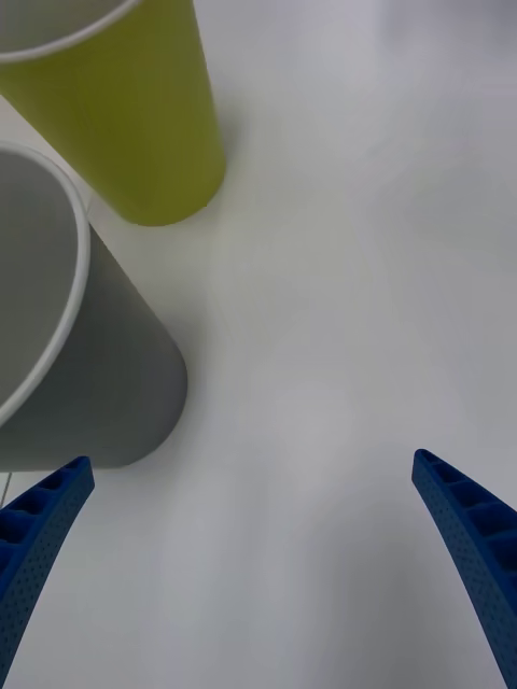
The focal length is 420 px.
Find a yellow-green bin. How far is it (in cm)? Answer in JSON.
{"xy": [135, 103], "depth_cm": 34.0}
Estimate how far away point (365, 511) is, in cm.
35.4
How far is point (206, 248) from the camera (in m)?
0.47
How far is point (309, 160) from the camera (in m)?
0.49
